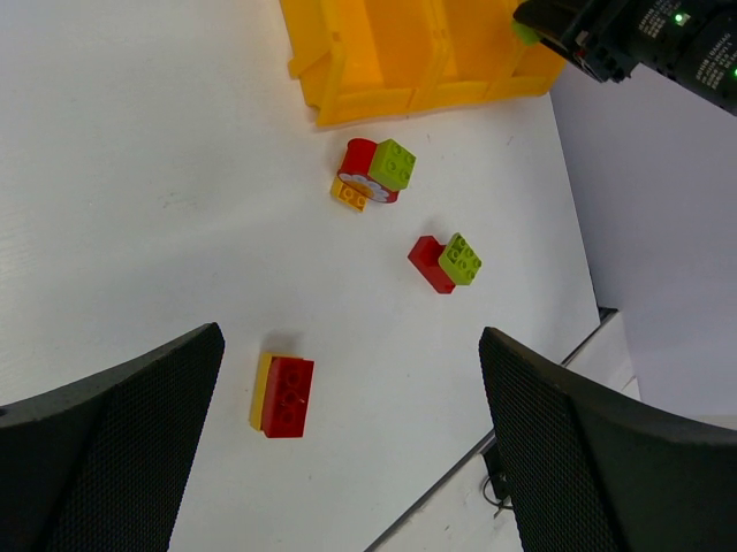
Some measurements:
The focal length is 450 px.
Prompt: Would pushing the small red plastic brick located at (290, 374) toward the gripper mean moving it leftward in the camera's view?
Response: no

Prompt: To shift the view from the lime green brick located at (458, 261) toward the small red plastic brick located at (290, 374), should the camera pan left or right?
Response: left

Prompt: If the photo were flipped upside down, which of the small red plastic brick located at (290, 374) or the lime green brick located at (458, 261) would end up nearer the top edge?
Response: the small red plastic brick

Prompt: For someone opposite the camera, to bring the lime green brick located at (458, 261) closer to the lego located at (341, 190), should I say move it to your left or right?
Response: right

